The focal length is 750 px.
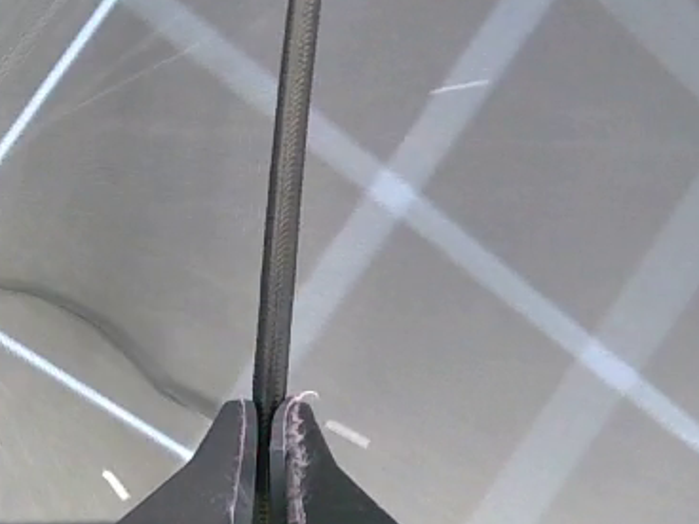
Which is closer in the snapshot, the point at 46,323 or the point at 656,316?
the point at 46,323

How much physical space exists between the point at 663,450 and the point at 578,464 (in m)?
0.036

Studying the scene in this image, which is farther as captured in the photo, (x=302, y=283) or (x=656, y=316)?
(x=656, y=316)

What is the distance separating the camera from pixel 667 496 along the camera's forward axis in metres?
0.286

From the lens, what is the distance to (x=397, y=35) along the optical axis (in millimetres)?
244

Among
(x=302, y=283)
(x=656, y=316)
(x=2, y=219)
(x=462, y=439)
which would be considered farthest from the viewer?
(x=656, y=316)

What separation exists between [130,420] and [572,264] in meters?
0.159

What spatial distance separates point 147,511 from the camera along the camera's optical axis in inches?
3.36

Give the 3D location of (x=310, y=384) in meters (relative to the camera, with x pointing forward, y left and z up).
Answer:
(0.240, 0.013, -0.040)

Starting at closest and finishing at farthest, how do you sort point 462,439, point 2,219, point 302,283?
1. point 2,219
2. point 302,283
3. point 462,439

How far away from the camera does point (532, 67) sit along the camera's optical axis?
10.21 inches

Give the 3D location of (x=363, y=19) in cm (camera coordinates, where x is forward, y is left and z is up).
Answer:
(24.0, -0.4, 7.5)

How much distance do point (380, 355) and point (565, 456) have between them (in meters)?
0.082

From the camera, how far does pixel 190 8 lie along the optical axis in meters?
0.223

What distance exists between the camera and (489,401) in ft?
0.855

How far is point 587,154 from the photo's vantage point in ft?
0.878

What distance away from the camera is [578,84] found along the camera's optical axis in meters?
0.265

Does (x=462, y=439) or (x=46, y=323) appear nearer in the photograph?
(x=46, y=323)

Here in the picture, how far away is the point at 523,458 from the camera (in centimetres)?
26.6

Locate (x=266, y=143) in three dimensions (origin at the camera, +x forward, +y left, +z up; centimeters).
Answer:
(23.2, 2.6, 3.6)

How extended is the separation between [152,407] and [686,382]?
0.643 feet

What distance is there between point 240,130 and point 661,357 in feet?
0.571

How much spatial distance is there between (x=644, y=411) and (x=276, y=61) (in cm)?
18.2
